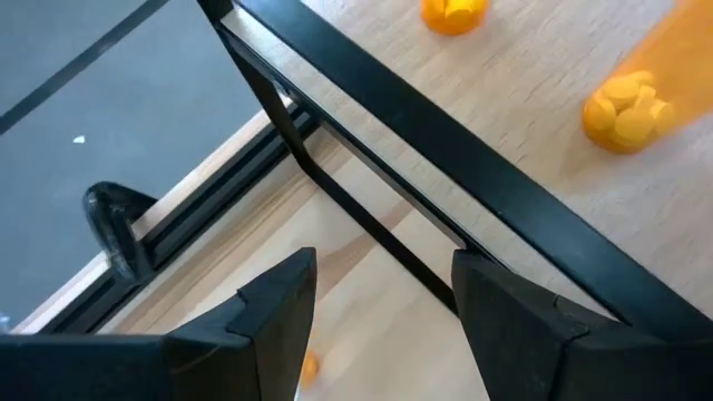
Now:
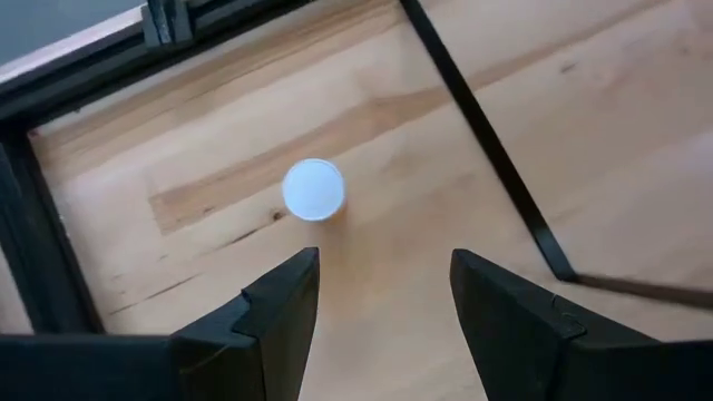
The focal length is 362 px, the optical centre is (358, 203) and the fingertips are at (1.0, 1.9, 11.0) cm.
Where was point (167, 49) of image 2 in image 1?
[133, 285]
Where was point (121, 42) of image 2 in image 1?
[97, 290]
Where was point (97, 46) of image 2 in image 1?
[82, 298]
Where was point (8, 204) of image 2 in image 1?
out of view
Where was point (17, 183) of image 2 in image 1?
out of view
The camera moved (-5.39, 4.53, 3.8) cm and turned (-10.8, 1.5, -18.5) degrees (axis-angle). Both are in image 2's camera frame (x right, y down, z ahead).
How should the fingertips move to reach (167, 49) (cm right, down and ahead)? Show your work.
In image 1: (133, 285)
Lens distortion: small
Corrected for the turn = (133, 285) rotated by (10.8, -1.5, 18.5) degrees = (117, 140)
Disparity in y = 140 − 49 = 91 px
Pixels from centre = 140 − 203 = -63 px
Depth = (focal length × move down − pixels from centre × move ahead) ÷ disparity = (362 × 4.53 − (-63) × 3.8) ÷ 91 = (1639.86 − (-239.4)) ÷ 91 = 1879.26 ÷ 91 = 20.7 cm
Right of the camera ≈ -11.1 cm
Down from the camera ≈ -8.9 cm
From the fingertips = (right, down, depth) − fingertips = (-11.1, -8.9, 20.7) − (1.0, 1.9, 11.0) = (-12.1, -10.8, 9.7) cm
If I closed now, would that point be between the fingertips? no
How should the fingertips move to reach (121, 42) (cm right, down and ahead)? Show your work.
In image 1: (97, 290)
Lens distortion: small
Corrected for the turn = (97, 290) rotated by (10.8, -1.5, 18.5) degrees = (80, 133)
Disparity in y = 133 − 42 = 91 px
Pixels from centre = 133 − 203 = -70 px
Depth = (focal length × move down − pixels from centre × move ahead) ÷ disparity = (362 × 4.53 − (-70) × 3.8) ÷ 91 = (1639.86 − (-266)) ÷ 91 = 1905.86 ÷ 91 = 20.9 cm
Right of the camera ≈ -13.8 cm
Down from the camera ≈ -9.4 cm
From the fingertips = (right, down, depth) − fingertips = (-13.8, -9.4, 20.9) − (1.0, 1.9, 11.0) = (-14.8, -11.3, 9.9) cm
If I closed now, would that point be between the fingertips? no
